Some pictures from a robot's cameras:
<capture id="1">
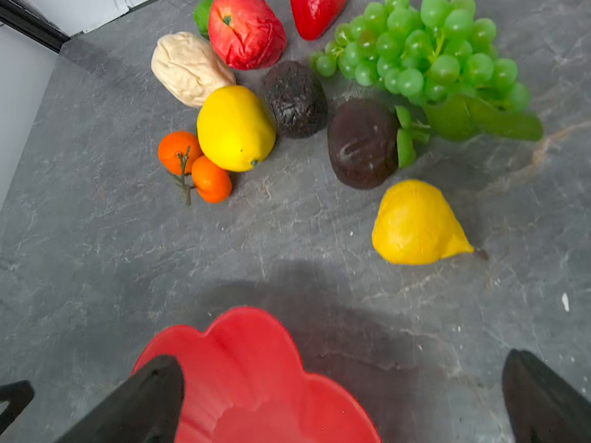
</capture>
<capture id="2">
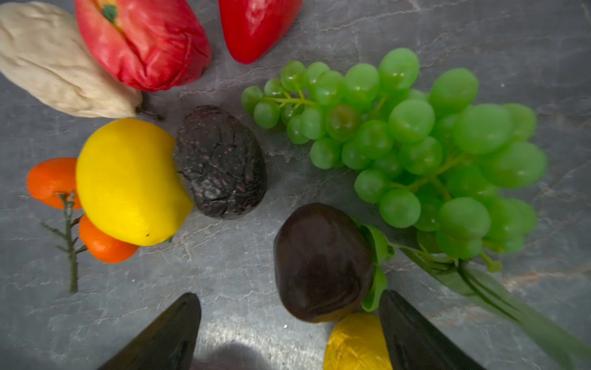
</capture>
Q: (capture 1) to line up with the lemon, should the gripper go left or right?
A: right
